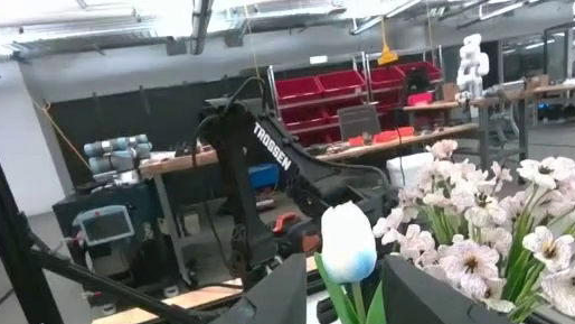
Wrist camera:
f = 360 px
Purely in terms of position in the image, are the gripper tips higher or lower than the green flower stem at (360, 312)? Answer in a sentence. In the image, the gripper tips appear higher than the green flower stem at (360, 312).
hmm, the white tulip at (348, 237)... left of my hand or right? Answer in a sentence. In the photo, the white tulip at (348, 237) is found to the right of the gripper.
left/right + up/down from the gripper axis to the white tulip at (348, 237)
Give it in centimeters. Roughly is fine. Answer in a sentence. Aligning the claw with the white tulip at (348, 237) in gripper coordinates takes 1 centimetre right and 4 centimetres down.
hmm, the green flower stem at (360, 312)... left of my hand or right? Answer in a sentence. In the photo, the green flower stem at (360, 312) is found to the right of the gripper.
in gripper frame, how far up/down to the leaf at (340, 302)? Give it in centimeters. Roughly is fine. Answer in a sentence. For the arm to point straight at the leaf at (340, 302), its up/down shift in the gripper frame is 8 centimetres down.
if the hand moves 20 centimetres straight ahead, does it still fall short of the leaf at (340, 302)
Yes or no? No.
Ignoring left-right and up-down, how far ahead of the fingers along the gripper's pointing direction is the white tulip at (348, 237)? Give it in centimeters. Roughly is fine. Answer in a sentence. The forward offset of the white tulip at (348, 237) from the gripper's fingertips along the gripper's axis is 9 centimetres.
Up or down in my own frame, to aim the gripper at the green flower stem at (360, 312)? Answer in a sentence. To aim directly at the green flower stem at (360, 312), the end effector must shift, in its own frame, down.
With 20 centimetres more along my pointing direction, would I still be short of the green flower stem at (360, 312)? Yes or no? No.
